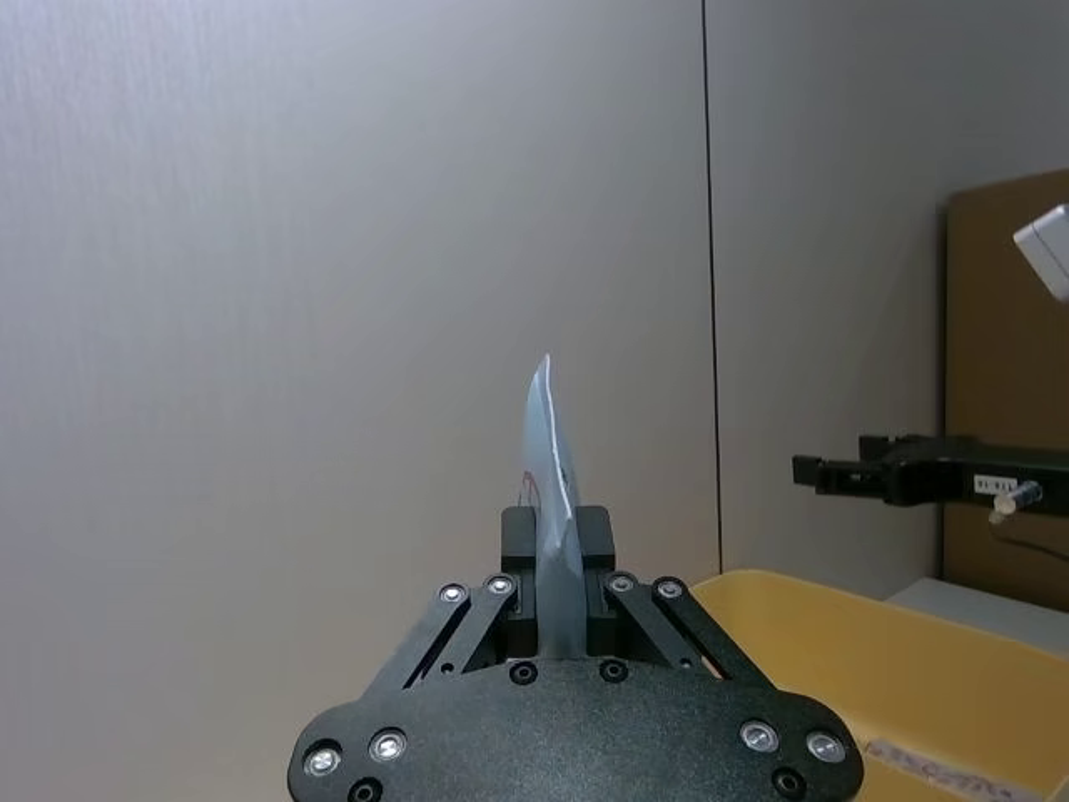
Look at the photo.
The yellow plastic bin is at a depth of 52 centimeters.
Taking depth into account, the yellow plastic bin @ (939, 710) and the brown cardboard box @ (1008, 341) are 49 centimeters apart.
